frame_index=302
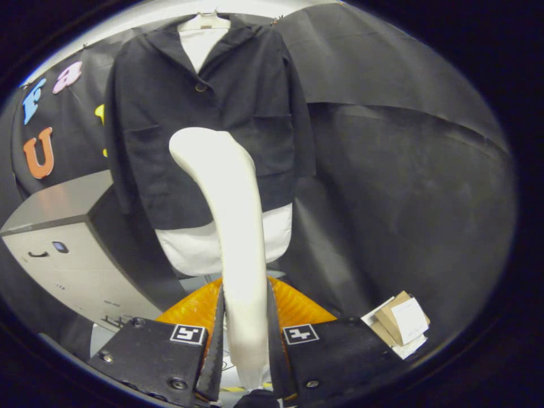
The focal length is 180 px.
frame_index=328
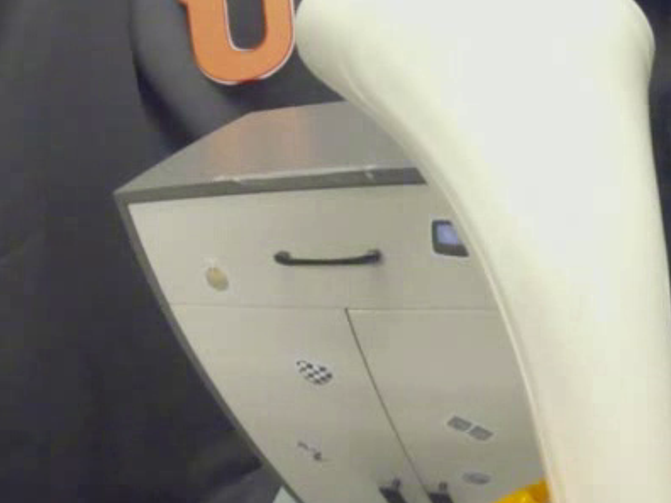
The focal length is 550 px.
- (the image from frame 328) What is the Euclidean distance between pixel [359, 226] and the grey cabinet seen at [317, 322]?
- 151 millimetres
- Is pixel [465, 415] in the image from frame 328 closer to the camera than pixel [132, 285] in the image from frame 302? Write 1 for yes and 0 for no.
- 0
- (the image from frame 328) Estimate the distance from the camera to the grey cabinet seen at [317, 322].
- 603 millimetres
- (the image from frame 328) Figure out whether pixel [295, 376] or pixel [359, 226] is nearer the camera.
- Pixel [359, 226]
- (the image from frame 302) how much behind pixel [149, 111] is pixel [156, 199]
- 73 millimetres
